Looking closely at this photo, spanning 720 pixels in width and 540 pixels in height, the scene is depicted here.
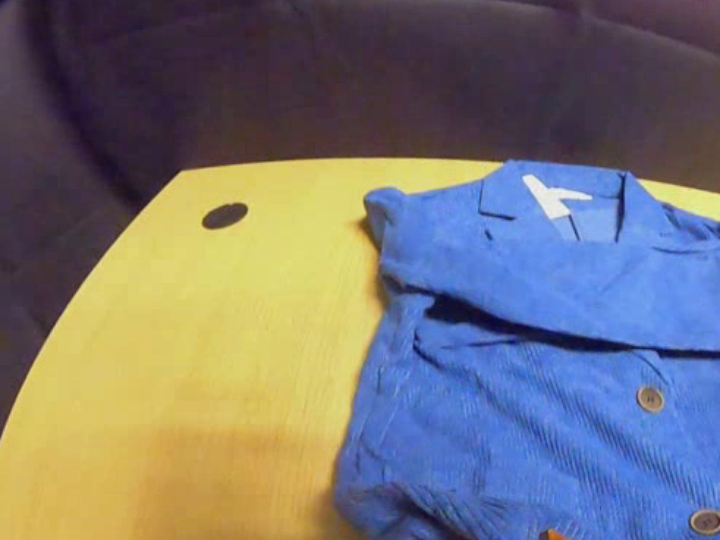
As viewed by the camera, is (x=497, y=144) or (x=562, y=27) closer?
(x=562, y=27)

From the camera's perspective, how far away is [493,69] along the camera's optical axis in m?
0.476

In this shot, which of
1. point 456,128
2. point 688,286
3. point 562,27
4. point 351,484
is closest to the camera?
point 351,484

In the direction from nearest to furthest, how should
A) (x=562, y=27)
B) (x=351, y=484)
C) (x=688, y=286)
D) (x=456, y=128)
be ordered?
(x=351, y=484) → (x=688, y=286) → (x=562, y=27) → (x=456, y=128)

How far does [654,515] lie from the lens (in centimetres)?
17.7

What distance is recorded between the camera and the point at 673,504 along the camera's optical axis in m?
0.178

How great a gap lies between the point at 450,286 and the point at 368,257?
0.412 feet

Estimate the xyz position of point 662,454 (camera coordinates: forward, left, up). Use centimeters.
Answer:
(20.3, -16.7, -11.4)

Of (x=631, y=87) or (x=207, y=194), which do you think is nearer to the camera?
(x=631, y=87)

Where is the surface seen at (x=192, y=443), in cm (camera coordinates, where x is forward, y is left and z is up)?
(29.5, 12.5, -12.4)

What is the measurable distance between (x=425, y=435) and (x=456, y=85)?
0.433 m

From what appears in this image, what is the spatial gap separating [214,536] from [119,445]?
0.396 feet

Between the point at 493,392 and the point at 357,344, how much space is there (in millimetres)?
116

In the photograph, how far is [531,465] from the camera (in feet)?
0.745

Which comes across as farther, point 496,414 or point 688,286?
point 688,286

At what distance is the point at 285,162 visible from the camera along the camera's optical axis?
0.623 meters

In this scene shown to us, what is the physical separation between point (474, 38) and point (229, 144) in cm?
33.4

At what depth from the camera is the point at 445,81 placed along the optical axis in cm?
49.9

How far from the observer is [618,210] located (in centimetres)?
47.4

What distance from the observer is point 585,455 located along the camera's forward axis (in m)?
0.219

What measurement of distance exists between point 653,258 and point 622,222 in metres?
0.083

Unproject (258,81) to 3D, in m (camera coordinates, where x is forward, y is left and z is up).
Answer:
(0.525, 0.140, 0.261)

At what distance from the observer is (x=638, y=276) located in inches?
13.88
